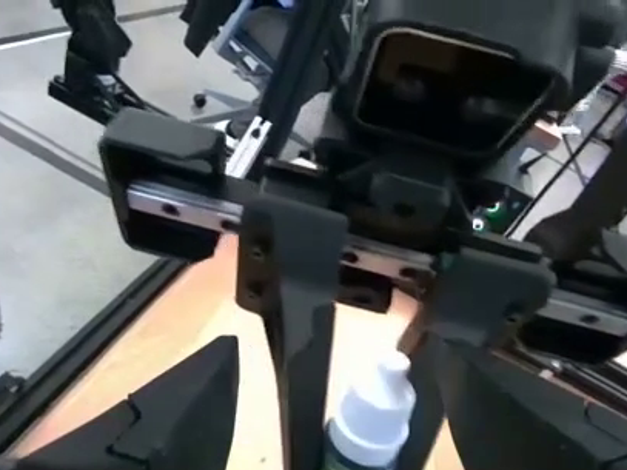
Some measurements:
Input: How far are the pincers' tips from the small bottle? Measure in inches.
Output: 0.7 in
